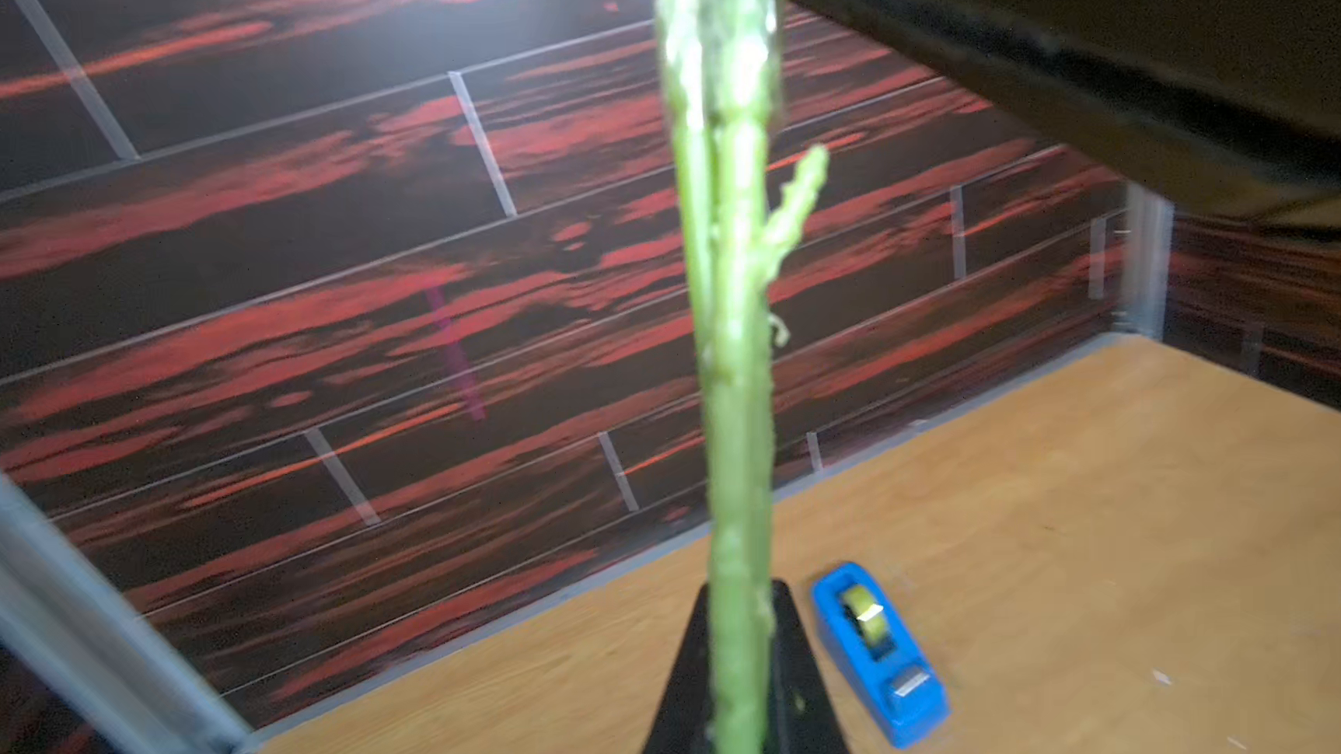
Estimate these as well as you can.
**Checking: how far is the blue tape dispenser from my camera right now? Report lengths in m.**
About 0.371 metres.

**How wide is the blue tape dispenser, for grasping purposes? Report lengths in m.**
Approximately 0.057 metres.

